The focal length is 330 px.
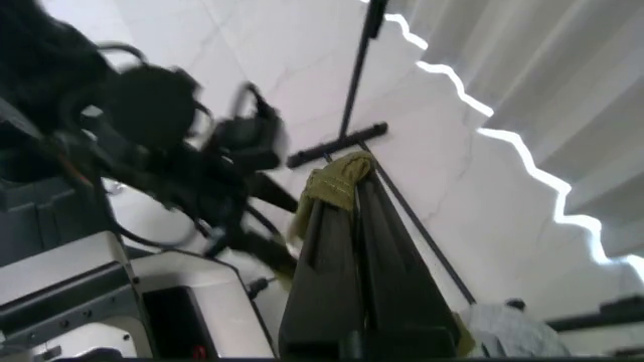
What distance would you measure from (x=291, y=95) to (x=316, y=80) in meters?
0.14

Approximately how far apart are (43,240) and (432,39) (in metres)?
1.45

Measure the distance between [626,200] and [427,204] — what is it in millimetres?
582

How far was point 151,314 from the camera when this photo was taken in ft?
1.99

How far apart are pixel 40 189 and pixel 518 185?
1.35 metres

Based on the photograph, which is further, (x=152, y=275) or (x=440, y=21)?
(x=440, y=21)

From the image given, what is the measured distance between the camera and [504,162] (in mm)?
1236

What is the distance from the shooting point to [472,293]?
3.167ft

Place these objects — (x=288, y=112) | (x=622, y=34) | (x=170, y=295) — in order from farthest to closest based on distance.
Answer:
1. (x=288, y=112)
2. (x=622, y=34)
3. (x=170, y=295)

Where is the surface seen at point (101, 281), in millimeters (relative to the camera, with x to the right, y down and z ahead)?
(-294, 135, 431)

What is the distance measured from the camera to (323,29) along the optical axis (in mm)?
1530

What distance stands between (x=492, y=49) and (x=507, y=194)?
1.775 ft

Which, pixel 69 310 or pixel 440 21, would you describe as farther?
pixel 440 21

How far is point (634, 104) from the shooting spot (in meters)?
0.89

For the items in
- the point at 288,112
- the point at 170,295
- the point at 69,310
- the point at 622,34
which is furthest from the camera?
the point at 288,112

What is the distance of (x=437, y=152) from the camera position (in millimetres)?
1228

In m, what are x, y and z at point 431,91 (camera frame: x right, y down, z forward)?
(0.479, -0.387, 1.393)

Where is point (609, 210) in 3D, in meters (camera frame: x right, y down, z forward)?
(0.926, 0.096, 1.020)

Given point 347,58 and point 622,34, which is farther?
point 347,58

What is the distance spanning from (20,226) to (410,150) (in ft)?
3.60

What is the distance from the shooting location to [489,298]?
96.4 cm

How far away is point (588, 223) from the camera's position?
1.10 m

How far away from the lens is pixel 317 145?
118.8cm
